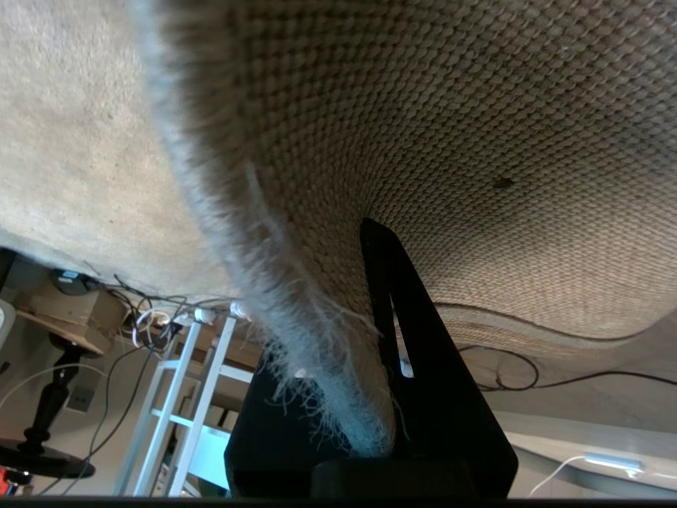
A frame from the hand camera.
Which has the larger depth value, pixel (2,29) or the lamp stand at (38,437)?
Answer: The lamp stand at (38,437), it's more distant.
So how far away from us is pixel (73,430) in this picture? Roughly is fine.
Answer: I'd estimate 149 centimetres.
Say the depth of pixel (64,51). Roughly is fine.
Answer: Its depth is about 35 centimetres.
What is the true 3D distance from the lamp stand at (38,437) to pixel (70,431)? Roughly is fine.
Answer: Around 16 centimetres.
